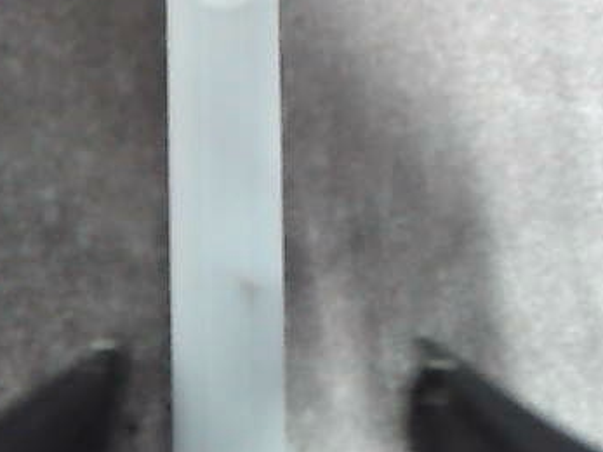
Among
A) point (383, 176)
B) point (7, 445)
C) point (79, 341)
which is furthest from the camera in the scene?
point (383, 176)

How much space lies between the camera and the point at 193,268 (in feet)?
0.444

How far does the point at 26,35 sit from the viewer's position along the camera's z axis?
0.450 feet

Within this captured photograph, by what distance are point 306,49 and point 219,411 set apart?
70 mm

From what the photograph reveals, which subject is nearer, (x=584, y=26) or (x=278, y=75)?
(x=278, y=75)

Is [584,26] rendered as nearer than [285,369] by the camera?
No

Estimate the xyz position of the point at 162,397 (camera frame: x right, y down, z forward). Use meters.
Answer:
(-0.024, 0.030, 0.136)

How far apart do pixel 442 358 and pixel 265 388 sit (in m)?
0.032

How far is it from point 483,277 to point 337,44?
0.178ft

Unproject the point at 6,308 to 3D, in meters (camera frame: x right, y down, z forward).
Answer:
(-0.049, 0.014, 0.130)

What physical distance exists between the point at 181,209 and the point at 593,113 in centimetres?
9.3

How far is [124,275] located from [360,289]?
44 mm

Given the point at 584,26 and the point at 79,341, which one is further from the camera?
the point at 584,26

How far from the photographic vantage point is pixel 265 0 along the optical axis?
0.135 metres

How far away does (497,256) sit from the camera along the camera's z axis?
6.27 inches

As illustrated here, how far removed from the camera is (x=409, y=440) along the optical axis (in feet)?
0.487

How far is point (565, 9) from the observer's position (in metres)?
0.172

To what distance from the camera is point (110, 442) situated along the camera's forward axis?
4.89 inches

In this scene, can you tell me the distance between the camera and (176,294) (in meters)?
0.134

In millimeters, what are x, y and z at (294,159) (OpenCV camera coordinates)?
(-1, -13, 149)

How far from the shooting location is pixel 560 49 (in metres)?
0.170

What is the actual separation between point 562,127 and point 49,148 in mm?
104

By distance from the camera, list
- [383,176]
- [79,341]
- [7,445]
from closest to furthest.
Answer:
[7,445]
[79,341]
[383,176]
